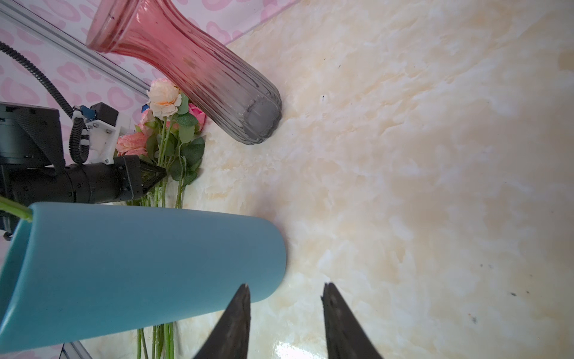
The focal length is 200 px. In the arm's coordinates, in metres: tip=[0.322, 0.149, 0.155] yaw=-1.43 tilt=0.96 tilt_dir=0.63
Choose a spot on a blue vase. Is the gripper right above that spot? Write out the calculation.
Blue vase: at (106, 269)
Going straight down, the gripper lands at: (360, 273)
Gap right in the picture ≈ -0.095 m
Gap up in the picture ≈ 0.009 m
Picture right, in the arm's axes = (cos(yaw), sin(yaw)) = (cos(-1.43), sin(-1.43)) = (0.140, -0.990)
Picture up, in the arm's axes = (-sin(yaw), cos(yaw)) = (0.990, 0.140)
Move = gap right × picture right + gap up × picture up = -0.095 × (0.140, -0.990) + 0.009 × (0.990, 0.140) = (-0.004, 0.095) m
Goal = tip + move = (0.322, 0.149) + (-0.004, 0.095) = (0.318, 0.244) m
Length of the move = √((-0.004)² + 0.095²) = 0.095 m
Lined up (within 0.02 m)? 0.095 ≥ 0.02, so no
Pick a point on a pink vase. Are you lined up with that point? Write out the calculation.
Pink vase: at (142, 29)
Going straight down, the gripper lands at: (360, 273)
Gap right in the picture ≈ -0.115 m
Gap up in the picture ≈ 0.194 m
Picture right, in the arm's axes = (cos(yaw), sin(yaw)) = (cos(-1.43), sin(-1.43)) = (0.140, -0.990)
Picture up, in the arm's axes = (-sin(yaw), cos(yaw)) = (0.990, 0.140)
Move = gap right × picture right + gap up × picture up = -0.115 × (0.140, -0.990) + 0.194 × (0.990, 0.140) = (0.176, 0.141) m
Goal = tip + move = (0.322, 0.149) + (0.176, 0.141) = (0.498, 0.290) m
Length of the move = √(0.176² + 0.141²) = 0.226 m
Lined up (within 0.02 m)? 0.226 ≥ 0.02, so no
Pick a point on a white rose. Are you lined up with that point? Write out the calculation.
White rose: at (164, 95)
Going straight down, the gripper lands at: (360, 273)
Gap right in the picture ≈ -0.323 m
Gap up in the picture ≈ 0.303 m
Picture right, in the arm's axes = (cos(yaw), sin(yaw)) = (cos(-1.43), sin(-1.43)) = (0.140, -0.990)
Picture up, in the arm's axes = (-sin(yaw), cos(yaw)) = (0.990, 0.140)
Move = gap right × picture right + gap up × picture up = -0.323 × (0.140, -0.990) + 0.303 × (0.990, 0.140) = (0.255, 0.362) m
Goal = tip + move = (0.322, 0.149) + (0.255, 0.362) = (0.577, 0.511) m
Length of the move = √(0.255² + 0.362²) = 0.443 m
Lined up (within 0.02 m)? 0.443 ≥ 0.02, so no
